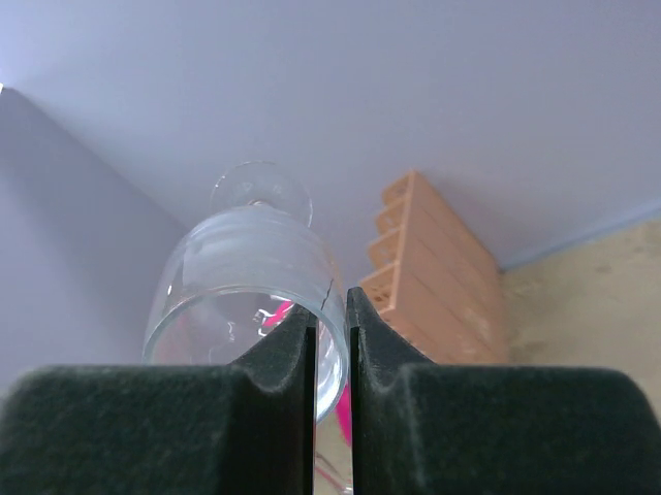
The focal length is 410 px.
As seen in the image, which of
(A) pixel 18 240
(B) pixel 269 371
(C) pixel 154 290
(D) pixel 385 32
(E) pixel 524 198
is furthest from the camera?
(C) pixel 154 290

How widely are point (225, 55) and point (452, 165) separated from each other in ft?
1.38

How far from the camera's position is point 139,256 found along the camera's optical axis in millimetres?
893

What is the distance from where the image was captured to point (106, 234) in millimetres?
859

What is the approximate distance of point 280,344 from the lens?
0.09 m

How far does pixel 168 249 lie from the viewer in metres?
0.94

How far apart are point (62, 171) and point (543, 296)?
3.152ft

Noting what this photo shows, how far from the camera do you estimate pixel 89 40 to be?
70.5 cm

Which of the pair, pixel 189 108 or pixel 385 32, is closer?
pixel 385 32

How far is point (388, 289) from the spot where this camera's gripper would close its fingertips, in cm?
42.5

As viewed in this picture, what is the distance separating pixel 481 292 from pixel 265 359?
2.149ft

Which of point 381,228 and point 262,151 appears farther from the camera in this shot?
point 262,151

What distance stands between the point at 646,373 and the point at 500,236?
33.4 centimetres

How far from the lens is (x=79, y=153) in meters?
0.86

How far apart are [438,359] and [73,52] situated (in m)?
0.82

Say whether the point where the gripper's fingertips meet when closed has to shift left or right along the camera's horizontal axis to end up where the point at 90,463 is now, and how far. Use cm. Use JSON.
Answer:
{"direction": "left", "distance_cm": 1.8}

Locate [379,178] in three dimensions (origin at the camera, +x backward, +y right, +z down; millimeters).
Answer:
(-750, 78, -137)

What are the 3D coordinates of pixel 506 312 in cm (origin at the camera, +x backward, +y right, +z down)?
(-71.0, 29.7, 10.6)

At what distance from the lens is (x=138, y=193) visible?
3.063 feet

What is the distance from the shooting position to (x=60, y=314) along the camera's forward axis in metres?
0.76

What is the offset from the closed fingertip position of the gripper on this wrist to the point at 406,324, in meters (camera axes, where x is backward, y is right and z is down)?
(-0.335, 0.084, 0.069)

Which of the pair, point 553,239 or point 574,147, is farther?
point 553,239

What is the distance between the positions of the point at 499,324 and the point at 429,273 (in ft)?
0.66

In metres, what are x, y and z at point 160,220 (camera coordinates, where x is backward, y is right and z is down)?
(-0.951, -0.416, -0.077)

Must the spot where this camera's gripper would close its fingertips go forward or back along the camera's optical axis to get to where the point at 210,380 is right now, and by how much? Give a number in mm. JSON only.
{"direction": "back", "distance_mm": 115}

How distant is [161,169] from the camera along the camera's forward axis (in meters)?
0.88

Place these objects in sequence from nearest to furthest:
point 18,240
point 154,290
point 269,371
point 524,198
point 269,371, point 524,198, point 18,240, point 154,290
